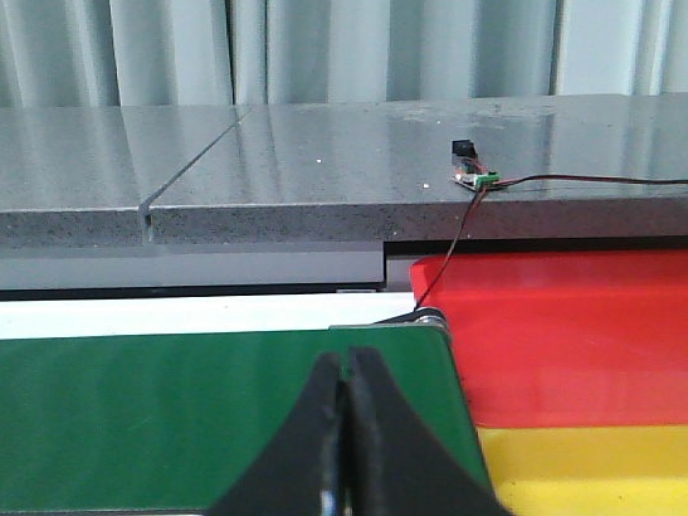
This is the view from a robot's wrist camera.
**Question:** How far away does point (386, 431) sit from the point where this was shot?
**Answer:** about 8.4 centimetres

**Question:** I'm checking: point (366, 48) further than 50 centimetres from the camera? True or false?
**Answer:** true

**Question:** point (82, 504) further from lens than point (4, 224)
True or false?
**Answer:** false

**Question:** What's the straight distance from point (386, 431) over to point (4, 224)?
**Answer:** about 59.6 centimetres

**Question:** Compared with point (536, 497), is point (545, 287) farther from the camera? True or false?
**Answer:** true

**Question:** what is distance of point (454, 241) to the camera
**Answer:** about 56.9 centimetres

